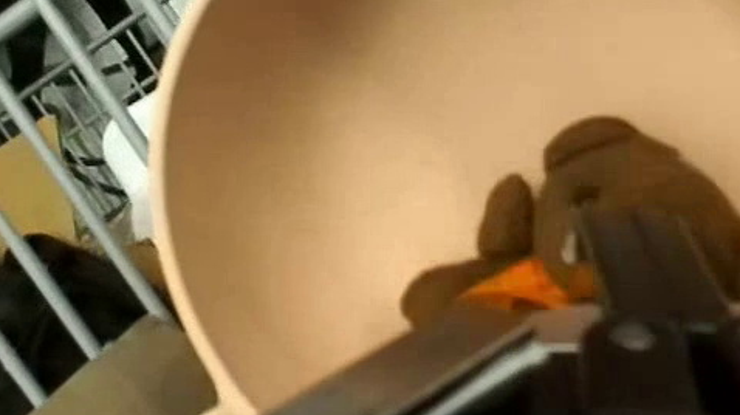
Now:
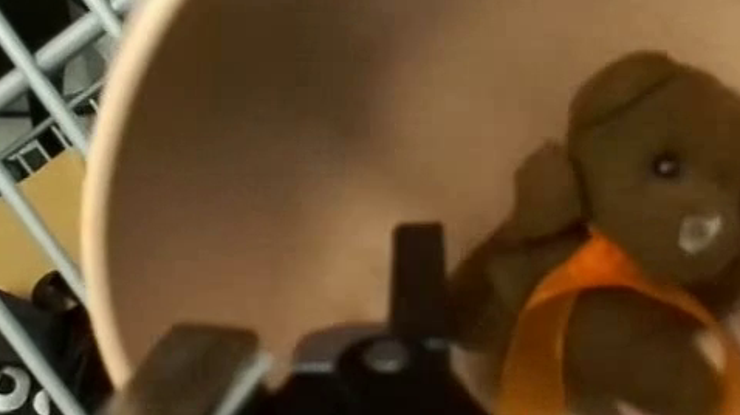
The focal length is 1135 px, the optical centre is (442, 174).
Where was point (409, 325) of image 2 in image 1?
on the gripper
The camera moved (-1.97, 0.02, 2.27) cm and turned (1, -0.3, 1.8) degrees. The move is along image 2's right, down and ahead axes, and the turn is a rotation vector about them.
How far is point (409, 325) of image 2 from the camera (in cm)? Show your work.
In image 1: it moves with the camera, so can't triangulate
Estimated depth ≈ 13.2 cm
